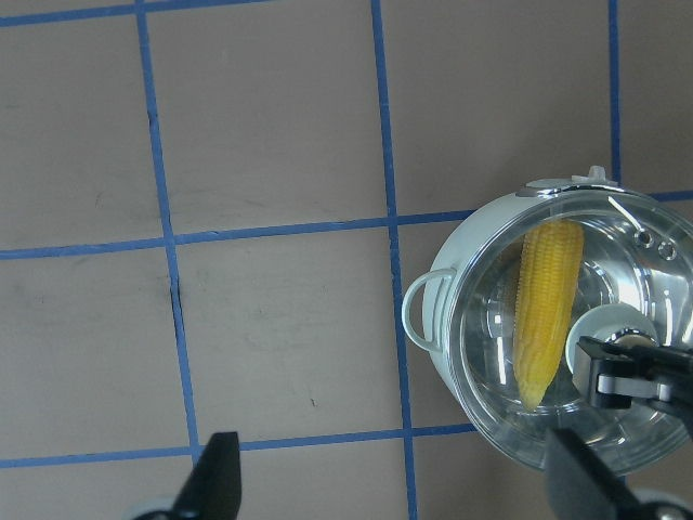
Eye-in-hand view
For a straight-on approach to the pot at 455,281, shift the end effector 75 millimetres right and 15 millimetres up.
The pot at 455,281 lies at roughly 413 millimetres from the camera.
